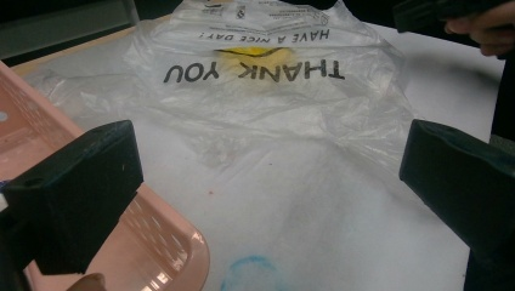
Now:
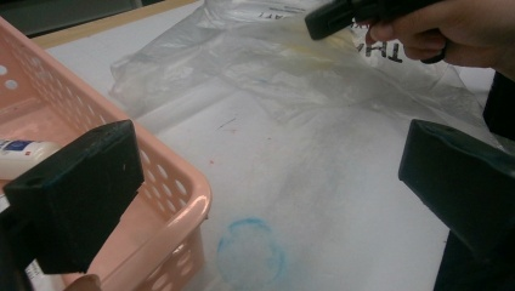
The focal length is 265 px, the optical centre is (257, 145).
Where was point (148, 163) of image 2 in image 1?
[142, 211]
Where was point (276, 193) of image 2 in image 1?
[280, 225]
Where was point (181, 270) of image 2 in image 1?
out of view
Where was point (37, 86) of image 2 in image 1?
[27, 117]
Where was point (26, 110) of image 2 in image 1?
[16, 142]
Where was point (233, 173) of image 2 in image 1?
[234, 205]
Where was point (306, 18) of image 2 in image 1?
moved
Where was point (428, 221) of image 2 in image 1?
[442, 251]
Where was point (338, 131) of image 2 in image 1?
[342, 153]
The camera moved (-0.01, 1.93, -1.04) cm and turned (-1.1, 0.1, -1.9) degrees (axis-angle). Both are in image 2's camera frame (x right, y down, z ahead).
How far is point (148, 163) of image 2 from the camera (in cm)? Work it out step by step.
Match in image 1: (142, 211)
Lens distortion: small
Without the rotation = (142, 211) rotated by (1.1, -0.1, 1.9) degrees = (140, 202)
Shift in y = 202 − 163 = 39 px
Pixels from centre = 202 − 145 = 57 px
Depth = (focal length × move down − pixels from centre × move ahead) ÷ shift = (265 × 1.93 − 57 × (-1.04)) ÷ 39 = (511.45 − (-59.28)) ÷ 39 = 570.73 ÷ 39 = 14.6 cm
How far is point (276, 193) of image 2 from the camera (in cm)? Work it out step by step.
Match in image 1: (280, 225)
Lens distortion: small
Without the rotation = (280, 225) rotated by (1.1, -0.1, 1.9) degrees = (277, 220)
Shift in y = 220 − 193 = 27 px
Pixels from centre = 220 − 145 = 75 px
Depth = (focal length × move down − pixels from centre × move ahead) ÷ shift = (265 × 1.93 − 75 × (-1.04)) ÷ 27 = (511.45 − (-78)) ÷ 27 = 589.45 ÷ 27 = 21.8 cm
